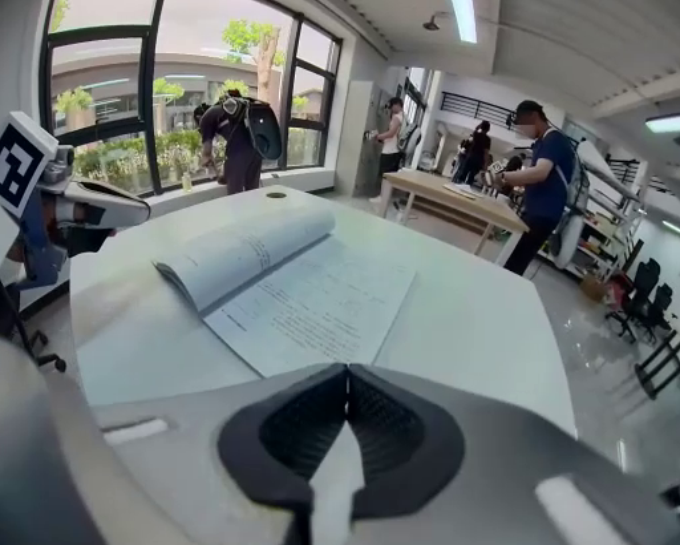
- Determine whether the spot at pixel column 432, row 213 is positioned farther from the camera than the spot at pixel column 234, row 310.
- Yep
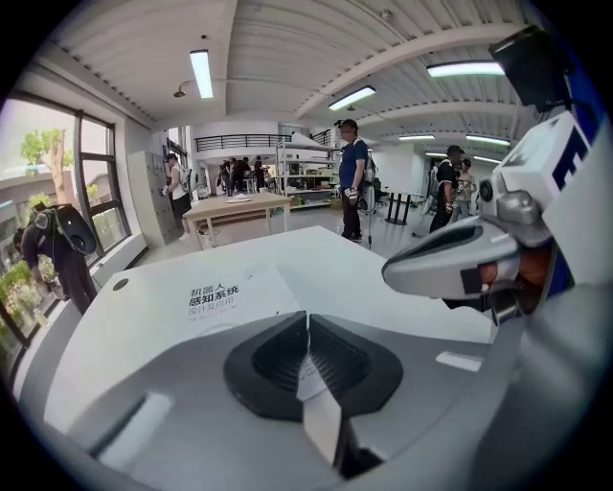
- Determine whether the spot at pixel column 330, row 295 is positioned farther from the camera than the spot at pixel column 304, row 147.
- Nope
